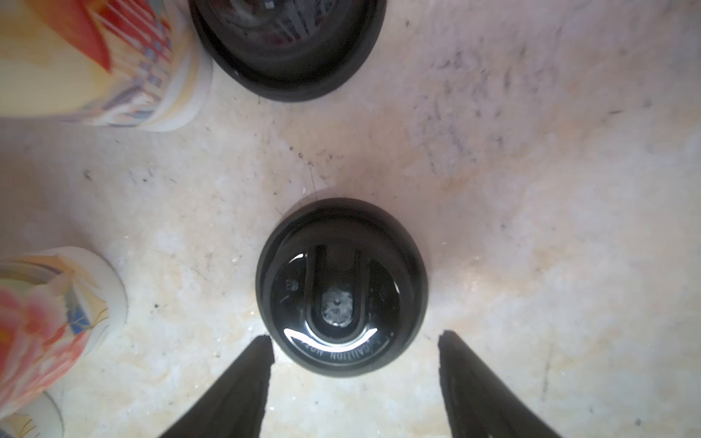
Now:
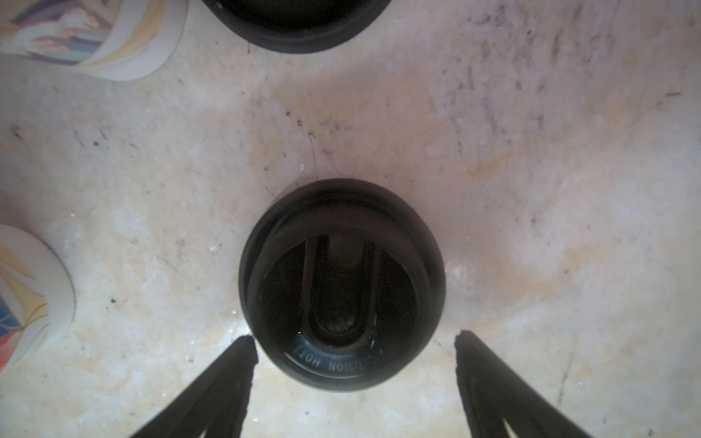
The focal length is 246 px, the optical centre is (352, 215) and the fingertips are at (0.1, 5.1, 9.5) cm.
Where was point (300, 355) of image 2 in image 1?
[307, 346]
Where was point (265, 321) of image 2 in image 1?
[277, 319]
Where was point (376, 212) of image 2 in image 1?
[365, 224]
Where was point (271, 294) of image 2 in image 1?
[281, 296]
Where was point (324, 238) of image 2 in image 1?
[322, 248]
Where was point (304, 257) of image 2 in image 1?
[306, 265]
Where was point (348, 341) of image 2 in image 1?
[346, 333]
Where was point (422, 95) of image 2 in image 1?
[398, 127]
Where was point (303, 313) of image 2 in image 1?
[307, 311]
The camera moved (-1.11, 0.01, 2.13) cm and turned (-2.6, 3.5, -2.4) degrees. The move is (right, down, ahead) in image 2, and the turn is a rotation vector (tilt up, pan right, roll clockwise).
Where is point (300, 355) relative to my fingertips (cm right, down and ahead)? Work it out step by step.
Same point in image 1: (307, 346)
Lens distortion: small
Corrected for the turn = (307, 346) rotated by (2.6, -3.5, 2.4) degrees = (287, 331)
Shift in y = 331 − 355 = -24 px
Pixels from centre = 331 − 215 = 116 px
Depth = (focal length × move down − pixels from centre × move ahead) / shift = (246 × 0.01 − 116 × 2.13) / (-24) = (2.46 − 247.08) / (-24) = -244.62 / (-24) = 10.2 cm
Right of the camera ≈ -2.2 cm
Down from the camera ≈ 5.4 cm
From the fingertips = (right, down, depth) − fingertips = (-2.2, 5.4, 10.2) − (0.1, 5.1, 9.5) = (-2.3, 0.3, 0.7) cm
Between the fingers? maybe
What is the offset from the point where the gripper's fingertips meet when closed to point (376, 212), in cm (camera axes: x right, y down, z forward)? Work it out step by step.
Same point in image 1: (365, 224)
Lens distortion: small
Corrected for the turn = (365, 224) rotated by (2.6, -3.5, 2.4) degrees = (350, 213)
Shift in x = 350 − 376 = -26 px
Pixels from centre = 350 − 352 = -2 px
Depth = (focal length × move right − pixels from centre × move ahead) / shift = (246 × (-1.11) − (-2) × 2.13) / (-26) = (-273.06 − (-4.26)) / (-26) = -268.8 / (-26) = 10.3 cm
Right of the camera = (x − centre x) × depth / focal length = (376 − 352) × 10.3 / 246 = 1.0 cm
Down from the camera = (y − centre y) × depth / focal length = (212 − 215) × 10.3 / 246 = -0.1 cm
From the fingertips = (right, down, depth) − fingertips = (1.0, -0.1, 10.3) − (0.1, 5.1, 9.5) = (0.9, -5.2, 0.8) cm
Between the fingers? no
